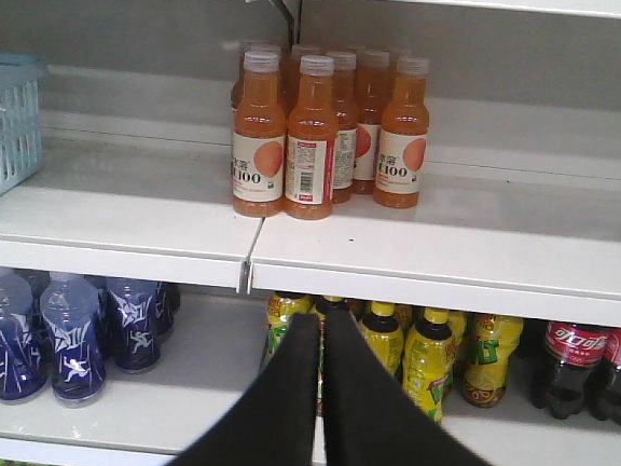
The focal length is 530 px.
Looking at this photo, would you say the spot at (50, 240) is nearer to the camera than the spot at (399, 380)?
yes

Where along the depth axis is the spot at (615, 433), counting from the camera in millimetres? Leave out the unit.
792

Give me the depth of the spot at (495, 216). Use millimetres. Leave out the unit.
735

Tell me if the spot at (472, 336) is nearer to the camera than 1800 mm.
yes

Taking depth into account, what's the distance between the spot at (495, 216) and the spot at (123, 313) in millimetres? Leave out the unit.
552

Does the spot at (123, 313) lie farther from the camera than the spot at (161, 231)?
yes

